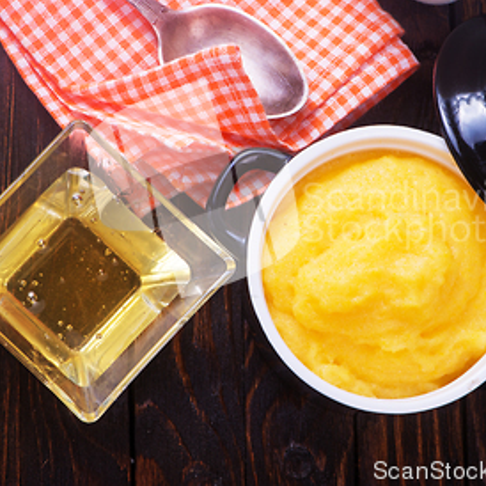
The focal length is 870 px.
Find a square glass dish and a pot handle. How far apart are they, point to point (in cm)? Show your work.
Square glass dish: at (84, 270), depth: about 35.0 cm
Pot handle: at (226, 190), depth: about 33.4 cm
Difference across the image: about 6.7 cm
Depth difference = 35.0 - 33.4 = 1.6 cm
Distance = sqrt(difference across the image^2 + depth difference^2) = sqrt(6.7^2 + 1.6^2) = 6.9 cm
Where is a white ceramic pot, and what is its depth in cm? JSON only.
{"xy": [396, 144], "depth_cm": 33.6}
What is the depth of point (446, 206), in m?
0.330
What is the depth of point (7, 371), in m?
0.367
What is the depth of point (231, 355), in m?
0.370
